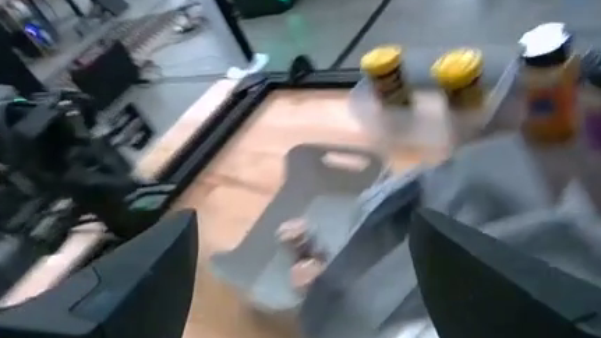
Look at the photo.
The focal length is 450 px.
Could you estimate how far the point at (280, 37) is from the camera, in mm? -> About 3272 millimeters
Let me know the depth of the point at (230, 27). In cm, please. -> About 307.8 centimeters
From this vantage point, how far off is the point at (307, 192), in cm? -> About 58.3 centimeters
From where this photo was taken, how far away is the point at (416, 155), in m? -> About 0.589 meters
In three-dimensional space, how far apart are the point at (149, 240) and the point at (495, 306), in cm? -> About 6.3 centimeters
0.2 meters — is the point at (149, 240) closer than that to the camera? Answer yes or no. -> Yes
